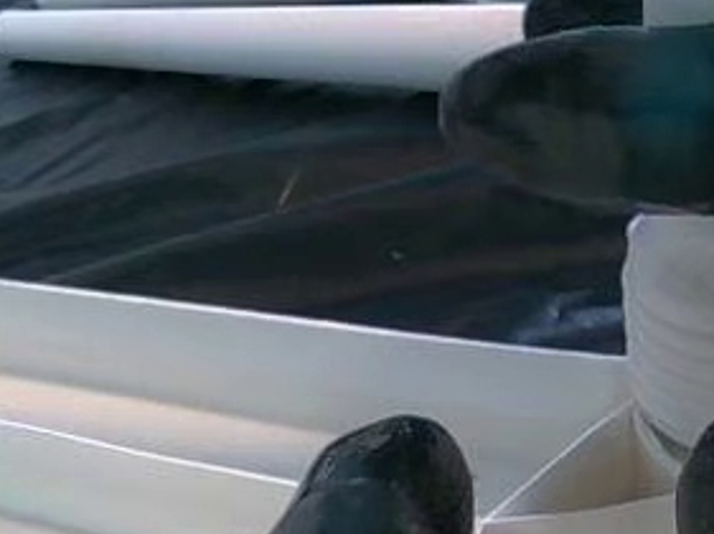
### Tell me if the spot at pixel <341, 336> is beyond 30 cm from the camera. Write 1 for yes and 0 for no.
0

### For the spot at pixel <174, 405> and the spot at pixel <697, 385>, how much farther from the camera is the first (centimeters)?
about 9.5 cm

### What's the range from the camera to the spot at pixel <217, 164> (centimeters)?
about 40.2 cm

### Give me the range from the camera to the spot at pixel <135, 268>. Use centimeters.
about 34.5 cm

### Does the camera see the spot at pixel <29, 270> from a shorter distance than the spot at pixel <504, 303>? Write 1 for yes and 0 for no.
0

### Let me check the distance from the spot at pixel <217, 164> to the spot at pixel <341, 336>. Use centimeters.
about 17.3 cm

